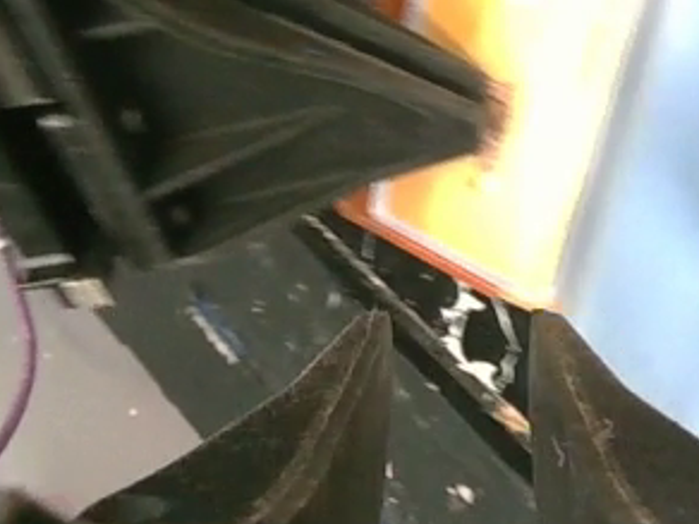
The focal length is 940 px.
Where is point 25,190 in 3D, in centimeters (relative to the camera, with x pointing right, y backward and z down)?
(-6.3, -19.3, -1.4)

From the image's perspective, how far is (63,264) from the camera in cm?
20.7

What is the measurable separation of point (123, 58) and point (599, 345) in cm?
12.7

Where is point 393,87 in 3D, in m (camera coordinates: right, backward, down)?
(0.010, -0.206, -0.039)

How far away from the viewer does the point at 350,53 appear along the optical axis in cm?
20.3

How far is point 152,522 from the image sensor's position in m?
0.072

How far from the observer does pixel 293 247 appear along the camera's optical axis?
1.119 feet

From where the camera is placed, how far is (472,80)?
8.97 inches

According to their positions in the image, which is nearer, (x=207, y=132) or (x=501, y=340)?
(x=207, y=132)

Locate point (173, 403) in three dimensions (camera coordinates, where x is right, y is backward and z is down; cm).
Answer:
(-7.6, -42.7, 6.1)

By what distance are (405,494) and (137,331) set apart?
0.540 feet

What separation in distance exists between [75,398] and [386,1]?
0.326 metres

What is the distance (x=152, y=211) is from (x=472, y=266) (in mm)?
91

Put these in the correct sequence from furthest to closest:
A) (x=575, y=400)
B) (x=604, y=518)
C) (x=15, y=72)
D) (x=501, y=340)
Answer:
(x=501, y=340) → (x=15, y=72) → (x=575, y=400) → (x=604, y=518)

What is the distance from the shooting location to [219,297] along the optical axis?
38.5cm

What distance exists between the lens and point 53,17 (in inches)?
6.68

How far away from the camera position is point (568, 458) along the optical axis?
0.089 m

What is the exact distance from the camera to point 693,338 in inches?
7.89

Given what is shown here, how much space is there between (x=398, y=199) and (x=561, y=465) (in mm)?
182

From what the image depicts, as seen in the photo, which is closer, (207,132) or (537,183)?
(207,132)

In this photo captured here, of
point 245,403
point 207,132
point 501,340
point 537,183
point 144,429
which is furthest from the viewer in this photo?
point 144,429

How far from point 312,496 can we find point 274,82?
135 mm

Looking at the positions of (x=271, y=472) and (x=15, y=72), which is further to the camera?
(x=15, y=72)
